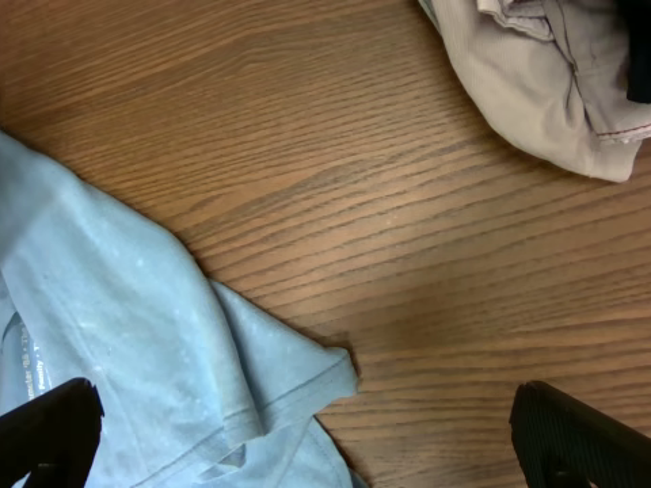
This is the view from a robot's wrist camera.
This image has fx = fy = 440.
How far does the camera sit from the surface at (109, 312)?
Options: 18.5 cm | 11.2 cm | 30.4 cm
30.4 cm
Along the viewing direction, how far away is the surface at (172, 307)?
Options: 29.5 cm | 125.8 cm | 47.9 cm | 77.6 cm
29.5 cm
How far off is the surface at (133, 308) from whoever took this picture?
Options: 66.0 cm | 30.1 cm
30.1 cm
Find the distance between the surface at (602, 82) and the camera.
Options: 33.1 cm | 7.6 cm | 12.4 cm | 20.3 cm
20.3 cm
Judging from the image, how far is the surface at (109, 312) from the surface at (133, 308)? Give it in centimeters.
2.0 cm
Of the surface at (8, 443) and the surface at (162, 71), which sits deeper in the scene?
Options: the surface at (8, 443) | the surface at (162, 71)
the surface at (162, 71)
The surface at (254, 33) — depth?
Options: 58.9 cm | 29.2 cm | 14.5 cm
29.2 cm
